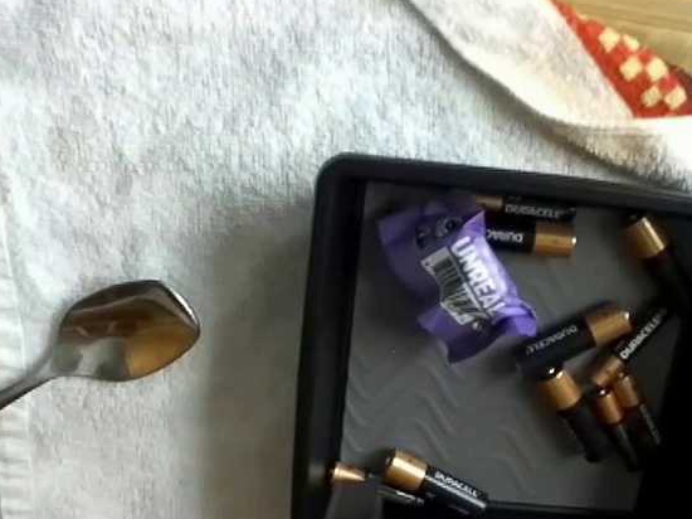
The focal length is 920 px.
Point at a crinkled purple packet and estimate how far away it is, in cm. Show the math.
Position in the image: (447, 268)
Opposite edges: (420, 206), (490, 345)
Size in the image = √((490 − 420)² + (345 − 206)²) = 156 px
Actual size ≈ 5.9 cm
Distance from the camera = focal length × actual size / size in the image = 920 × 5.9 / 156 = 34.8 cm
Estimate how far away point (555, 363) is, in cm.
37.8
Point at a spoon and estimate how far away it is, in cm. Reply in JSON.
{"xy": [128, 328], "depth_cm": 36.0}
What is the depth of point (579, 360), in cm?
39.0
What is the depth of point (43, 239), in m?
0.358
